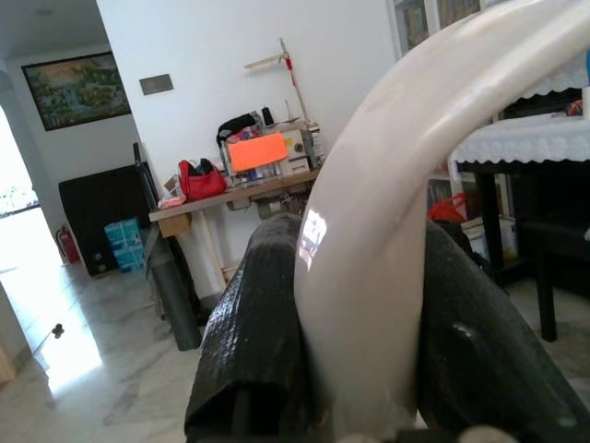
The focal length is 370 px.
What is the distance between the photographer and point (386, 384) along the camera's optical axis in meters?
0.061

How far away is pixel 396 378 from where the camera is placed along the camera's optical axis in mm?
61

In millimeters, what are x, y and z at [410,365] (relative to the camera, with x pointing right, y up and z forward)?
(19, -25, 61)

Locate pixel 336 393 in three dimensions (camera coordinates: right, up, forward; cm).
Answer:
(0.7, -3.0, 6.2)

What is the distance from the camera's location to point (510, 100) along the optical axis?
7.4cm

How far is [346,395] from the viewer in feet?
0.201

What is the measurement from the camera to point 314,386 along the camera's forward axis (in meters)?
0.063

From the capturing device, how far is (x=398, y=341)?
60 mm

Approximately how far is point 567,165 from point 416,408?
47.29 inches

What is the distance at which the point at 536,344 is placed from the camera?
0.062 m

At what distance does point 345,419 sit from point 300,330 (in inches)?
0.67

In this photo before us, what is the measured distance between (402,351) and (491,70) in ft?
0.176

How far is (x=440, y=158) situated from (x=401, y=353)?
3.9 centimetres

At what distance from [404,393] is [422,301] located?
0.052 ft

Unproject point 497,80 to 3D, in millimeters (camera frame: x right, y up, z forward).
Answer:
(38, 25, 70)

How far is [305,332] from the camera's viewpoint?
0.061 metres

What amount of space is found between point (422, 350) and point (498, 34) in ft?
0.197

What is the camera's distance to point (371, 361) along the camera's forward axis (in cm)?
6.0
